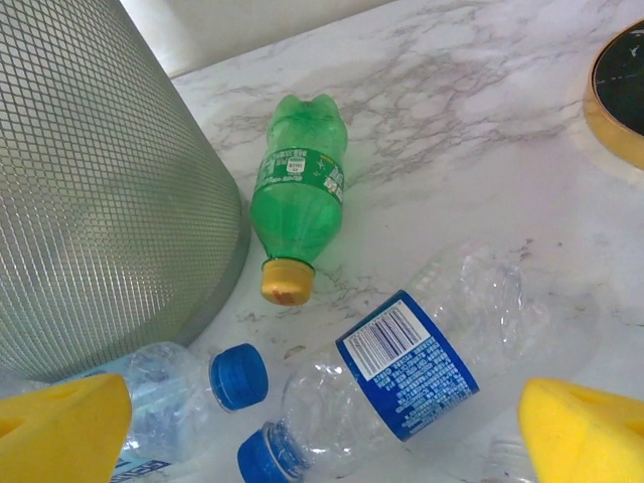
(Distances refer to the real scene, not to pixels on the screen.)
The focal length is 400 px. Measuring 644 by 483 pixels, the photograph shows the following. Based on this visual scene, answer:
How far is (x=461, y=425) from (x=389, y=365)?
0.06 metres

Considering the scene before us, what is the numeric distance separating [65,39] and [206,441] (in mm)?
217

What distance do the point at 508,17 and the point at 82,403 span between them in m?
0.43

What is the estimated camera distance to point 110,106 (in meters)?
0.19

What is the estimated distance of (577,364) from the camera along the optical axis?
0.630ft

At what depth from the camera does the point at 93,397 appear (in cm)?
8.1

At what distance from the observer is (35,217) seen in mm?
181

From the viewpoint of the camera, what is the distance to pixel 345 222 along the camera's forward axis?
0.948ft

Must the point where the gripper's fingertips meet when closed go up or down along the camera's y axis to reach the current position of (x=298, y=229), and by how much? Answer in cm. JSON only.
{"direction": "up", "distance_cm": 4.5}

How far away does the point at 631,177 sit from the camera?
23.6 centimetres

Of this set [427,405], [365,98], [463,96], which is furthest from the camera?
[365,98]

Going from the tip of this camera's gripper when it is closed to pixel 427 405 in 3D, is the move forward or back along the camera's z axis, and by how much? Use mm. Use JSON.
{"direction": "forward", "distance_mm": 72}

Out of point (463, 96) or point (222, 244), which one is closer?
point (222, 244)

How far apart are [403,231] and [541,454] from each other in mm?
191

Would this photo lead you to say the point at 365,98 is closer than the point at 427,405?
No

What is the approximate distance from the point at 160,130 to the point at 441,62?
260 mm

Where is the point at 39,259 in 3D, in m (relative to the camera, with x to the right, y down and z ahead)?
(-0.134, 0.007, 0.186)

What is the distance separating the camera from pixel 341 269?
268mm

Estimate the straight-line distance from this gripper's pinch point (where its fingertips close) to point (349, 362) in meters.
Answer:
0.08

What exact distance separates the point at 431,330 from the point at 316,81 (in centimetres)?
31.7

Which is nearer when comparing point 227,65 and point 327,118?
point 327,118

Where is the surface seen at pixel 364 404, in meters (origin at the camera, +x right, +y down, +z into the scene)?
(0.018, 0.067, 0.166)

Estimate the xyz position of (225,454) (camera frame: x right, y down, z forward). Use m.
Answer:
(-0.055, 0.119, 0.224)

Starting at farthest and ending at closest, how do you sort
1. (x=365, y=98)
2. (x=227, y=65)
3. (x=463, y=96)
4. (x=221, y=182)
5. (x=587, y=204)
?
1. (x=227, y=65)
2. (x=365, y=98)
3. (x=463, y=96)
4. (x=221, y=182)
5. (x=587, y=204)

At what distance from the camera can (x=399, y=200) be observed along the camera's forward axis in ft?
0.93

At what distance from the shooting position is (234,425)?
0.23 metres

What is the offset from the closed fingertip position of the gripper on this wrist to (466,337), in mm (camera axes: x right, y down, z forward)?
(61, 3, 74)
